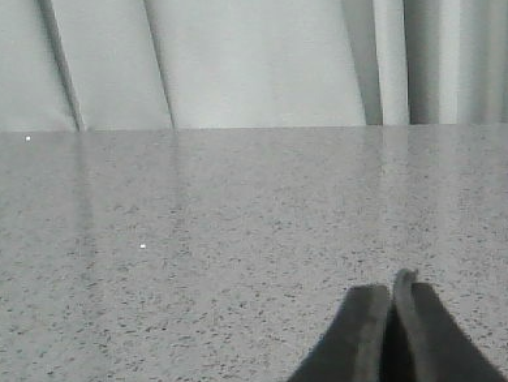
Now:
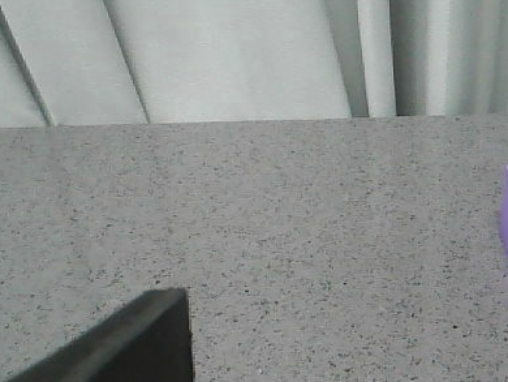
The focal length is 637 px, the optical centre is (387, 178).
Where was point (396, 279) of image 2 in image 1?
[410, 210]
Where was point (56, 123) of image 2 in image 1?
[87, 127]
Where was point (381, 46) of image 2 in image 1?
[396, 54]
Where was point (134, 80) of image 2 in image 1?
[165, 85]
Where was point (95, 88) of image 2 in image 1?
[128, 89]
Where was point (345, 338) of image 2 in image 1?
[358, 243]
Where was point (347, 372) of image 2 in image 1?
[359, 262]
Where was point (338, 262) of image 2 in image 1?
[351, 201]
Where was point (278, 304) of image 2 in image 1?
[291, 224]
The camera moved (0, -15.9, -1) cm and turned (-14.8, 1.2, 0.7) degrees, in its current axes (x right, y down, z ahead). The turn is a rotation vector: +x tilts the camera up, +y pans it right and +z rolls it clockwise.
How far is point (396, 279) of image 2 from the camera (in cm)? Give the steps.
Match in image 1: (410, 210)
Lens distortion: small
Without the rotation = (410, 210) rotated by (14.8, -1.2, -0.7) degrees = (396, 43)
Shift in y = 43 - 279 = -236 px
Pixels from centre = 43 - 178 = -135 px
Depth = (focal length * move down - pixels from centre * move ahead) / shift = (637 * (-15.9) - (-135) * (-1)) / (-236) = (-10128.3 - 135) / (-236) = -10263.3 / (-236) = 43.5 cm
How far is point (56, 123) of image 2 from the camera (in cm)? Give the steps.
Match in image 1: (87, 127)
Lens distortion: small
Without the rotation = (87, 127) rotated by (14.8, -1.2, -0.7) degrees = (51, -43)
Shift in y = -43 - 123 = -166 px
Pixels from centre = -43 - 178 = -221 px
Depth = (focal length * move down - pixels from centre * move ahead) / shift = (637 * (-15.9) - (-221) * (-1)) / (-166) = (-10128.3 - 221) / (-166) = -10349.3 / (-166) = 62.3 cm
